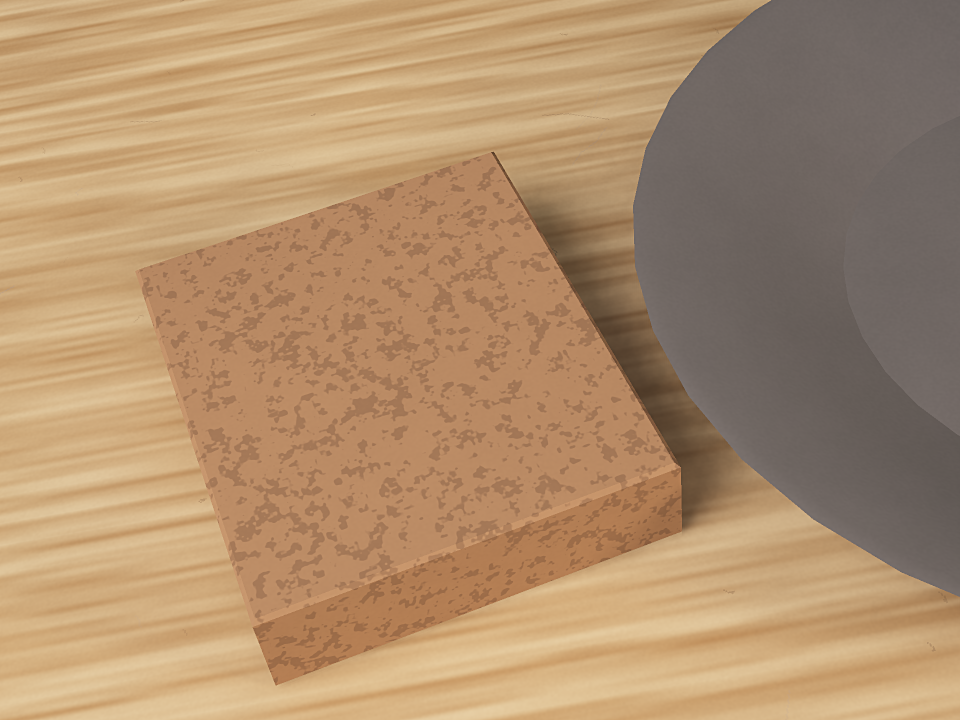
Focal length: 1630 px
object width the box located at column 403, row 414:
75 mm
